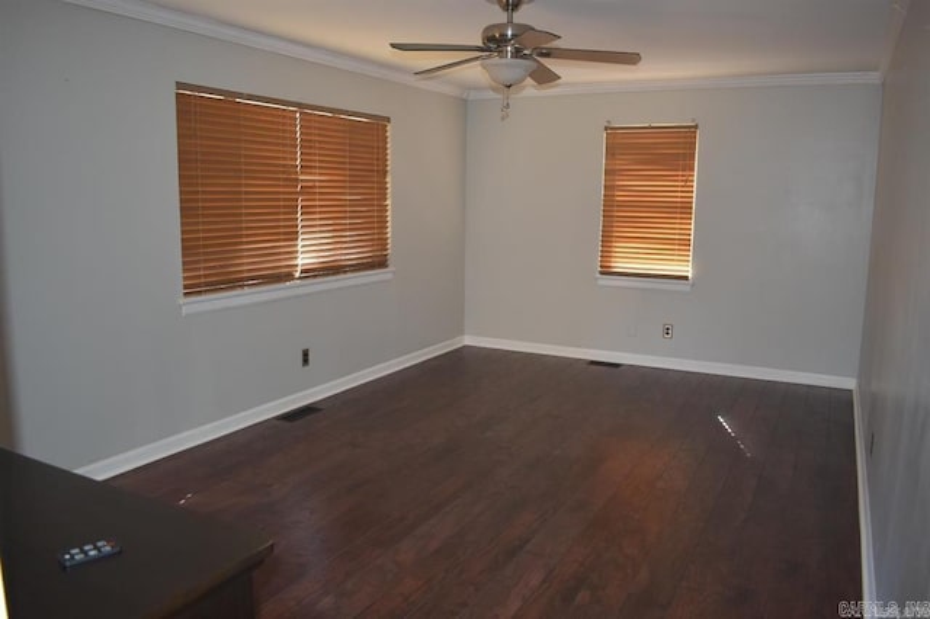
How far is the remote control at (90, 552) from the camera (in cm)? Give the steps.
Edge pixels: (59, 562), (118, 545)
Actual size parallel to the image plane ≈ 10.9 cm
Size in the image = √((118 − 59)² + (562 − 545)²) = 61 px
Focal length ≈ 730 px
Depth = focal length × actual size / size in the image = 730 × 10.9 / 61 = 130.4 cm
